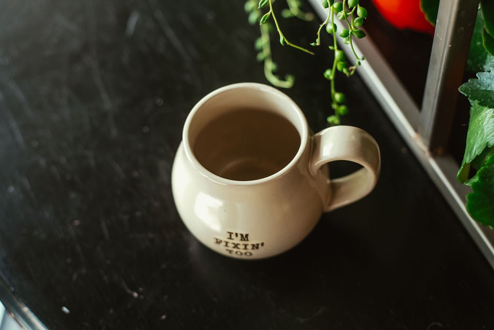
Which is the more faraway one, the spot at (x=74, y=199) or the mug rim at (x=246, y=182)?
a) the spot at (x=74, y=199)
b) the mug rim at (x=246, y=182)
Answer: a
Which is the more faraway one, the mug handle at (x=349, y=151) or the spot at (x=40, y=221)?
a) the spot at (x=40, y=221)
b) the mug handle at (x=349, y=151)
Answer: a
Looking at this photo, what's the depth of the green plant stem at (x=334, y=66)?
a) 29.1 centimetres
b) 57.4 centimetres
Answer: b
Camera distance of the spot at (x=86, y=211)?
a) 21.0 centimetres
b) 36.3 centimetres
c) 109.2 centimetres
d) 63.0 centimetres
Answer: d
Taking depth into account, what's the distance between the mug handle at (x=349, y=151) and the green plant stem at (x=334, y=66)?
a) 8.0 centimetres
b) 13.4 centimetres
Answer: a
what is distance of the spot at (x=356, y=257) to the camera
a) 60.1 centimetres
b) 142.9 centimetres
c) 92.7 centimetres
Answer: a
